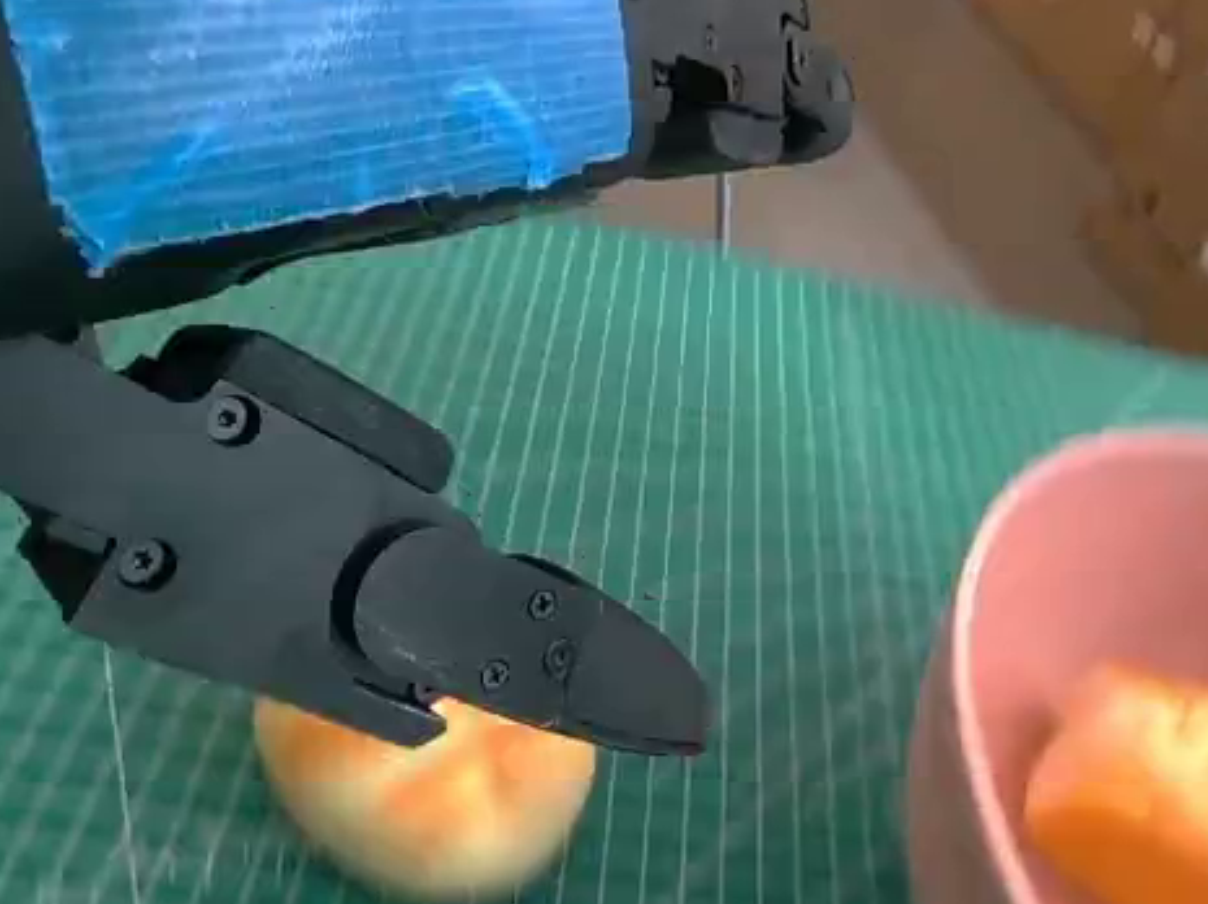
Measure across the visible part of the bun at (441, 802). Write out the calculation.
Real size ≈ 6.5 cm
Opposite edges: (279, 802), (583, 802)
Size in the image = 583 − 279 = 304 px
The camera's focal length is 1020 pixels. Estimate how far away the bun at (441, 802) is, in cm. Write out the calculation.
Depth = focal length × real size / size in the image = 1020 × 6.5 / 304 = 21.8 cm
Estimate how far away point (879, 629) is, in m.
0.306
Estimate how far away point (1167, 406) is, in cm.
42.1
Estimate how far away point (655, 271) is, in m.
0.404
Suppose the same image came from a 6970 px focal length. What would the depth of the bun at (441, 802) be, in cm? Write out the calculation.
Depth = focal length × real size / size in the image = 6970 × 6.5 / 304 = 149.0 cm
